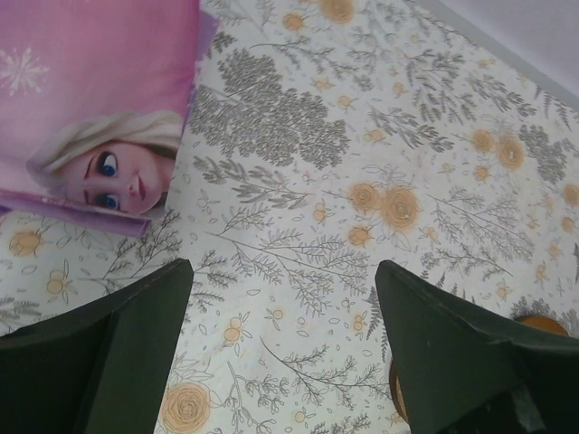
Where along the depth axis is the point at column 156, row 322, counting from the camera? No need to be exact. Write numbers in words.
four inches
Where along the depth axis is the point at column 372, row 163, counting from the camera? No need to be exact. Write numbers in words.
fourteen inches
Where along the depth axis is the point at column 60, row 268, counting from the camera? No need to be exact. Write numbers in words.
ten inches
